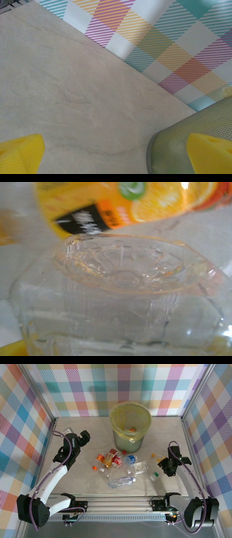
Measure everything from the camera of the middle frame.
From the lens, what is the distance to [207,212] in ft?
0.443

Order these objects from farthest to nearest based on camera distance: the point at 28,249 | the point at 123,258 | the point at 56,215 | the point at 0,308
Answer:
the point at 0,308
the point at 28,249
the point at 123,258
the point at 56,215

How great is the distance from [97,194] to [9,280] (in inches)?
7.13

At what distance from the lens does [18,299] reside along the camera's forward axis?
208mm

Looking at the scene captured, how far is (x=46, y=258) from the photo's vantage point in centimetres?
18.8

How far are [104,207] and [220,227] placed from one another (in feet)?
0.325

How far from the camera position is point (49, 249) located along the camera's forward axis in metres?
0.183

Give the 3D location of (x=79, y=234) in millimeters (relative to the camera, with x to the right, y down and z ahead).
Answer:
(-26, -25, 117)

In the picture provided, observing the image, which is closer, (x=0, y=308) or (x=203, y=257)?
(x=203, y=257)

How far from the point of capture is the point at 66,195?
98 mm

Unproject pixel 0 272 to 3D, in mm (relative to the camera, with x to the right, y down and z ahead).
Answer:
(-151, 5, 209)

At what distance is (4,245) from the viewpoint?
7.71 inches

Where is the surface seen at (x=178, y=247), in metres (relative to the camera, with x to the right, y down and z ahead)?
(0.056, -0.019, 0.148)

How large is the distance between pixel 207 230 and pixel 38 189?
0.131m

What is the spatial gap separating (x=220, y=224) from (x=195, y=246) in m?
0.025

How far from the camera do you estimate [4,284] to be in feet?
0.699

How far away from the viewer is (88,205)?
0.100m

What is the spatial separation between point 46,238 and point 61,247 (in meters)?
0.019

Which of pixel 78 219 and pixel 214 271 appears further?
pixel 214 271

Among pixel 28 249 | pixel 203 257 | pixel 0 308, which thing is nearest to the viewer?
pixel 203 257

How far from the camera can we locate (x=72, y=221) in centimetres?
10.7

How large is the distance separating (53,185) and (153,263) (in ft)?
0.356

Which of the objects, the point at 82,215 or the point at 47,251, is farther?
the point at 47,251
